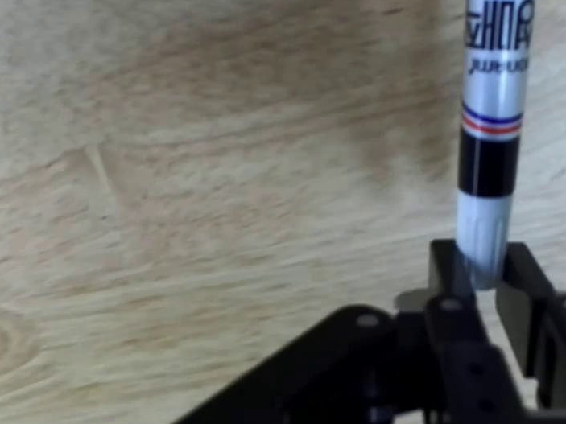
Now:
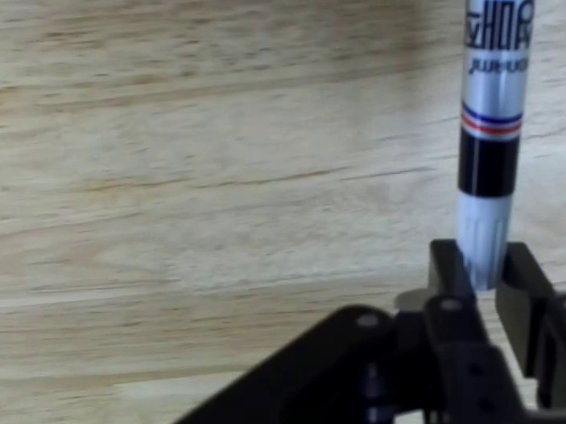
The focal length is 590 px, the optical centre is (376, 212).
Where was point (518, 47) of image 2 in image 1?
moved
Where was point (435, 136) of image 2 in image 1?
hidden
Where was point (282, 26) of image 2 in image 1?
hidden
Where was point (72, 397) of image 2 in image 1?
out of view
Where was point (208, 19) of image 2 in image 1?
[269, 317]
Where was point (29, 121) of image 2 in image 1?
[110, 408]
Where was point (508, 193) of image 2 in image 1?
on the gripper
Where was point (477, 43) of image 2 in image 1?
moved
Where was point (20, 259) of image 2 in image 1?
out of view
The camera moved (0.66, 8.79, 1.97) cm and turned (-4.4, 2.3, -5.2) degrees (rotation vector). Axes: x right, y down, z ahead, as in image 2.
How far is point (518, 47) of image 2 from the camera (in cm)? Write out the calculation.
Same point in image 1: it moved, so can't triangulate
Depth by eye ≈ 13.3 cm
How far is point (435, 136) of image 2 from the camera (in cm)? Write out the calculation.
Same point in image 1: hidden, so can't triangulate
Depth by eye ≈ 23.8 cm
